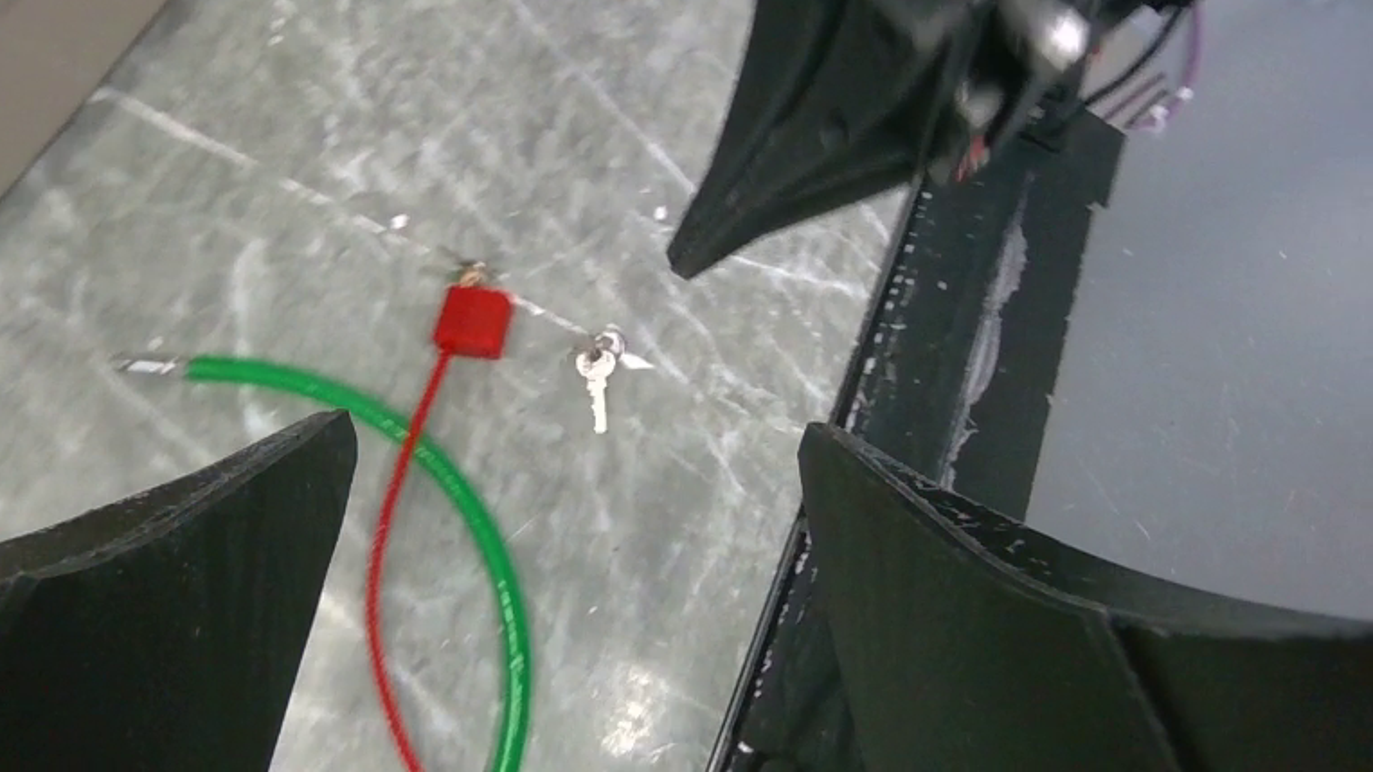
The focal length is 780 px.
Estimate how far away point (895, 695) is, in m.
0.10
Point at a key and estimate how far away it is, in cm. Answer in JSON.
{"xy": [596, 362], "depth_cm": 40.8}
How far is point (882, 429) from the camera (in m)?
0.43
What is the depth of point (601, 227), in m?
0.43
